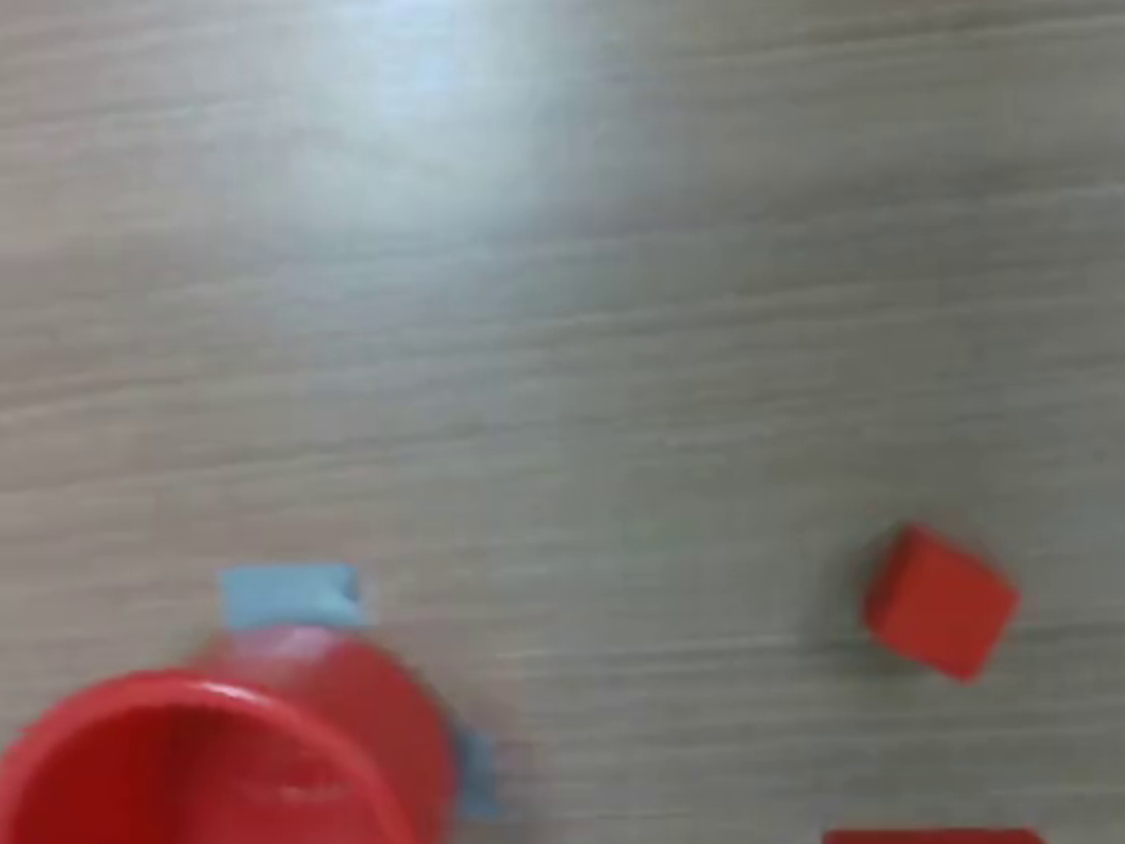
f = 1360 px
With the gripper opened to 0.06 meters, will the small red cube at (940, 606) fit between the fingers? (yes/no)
Yes.
